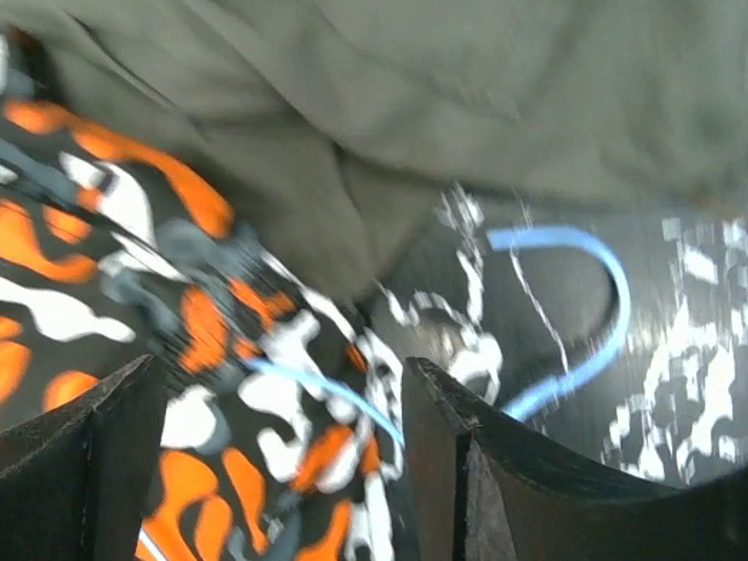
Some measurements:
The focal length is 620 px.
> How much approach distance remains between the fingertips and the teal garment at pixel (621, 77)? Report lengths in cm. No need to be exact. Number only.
7
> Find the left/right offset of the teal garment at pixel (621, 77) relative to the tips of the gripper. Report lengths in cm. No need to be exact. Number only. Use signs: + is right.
+9
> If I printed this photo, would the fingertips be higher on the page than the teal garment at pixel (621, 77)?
no
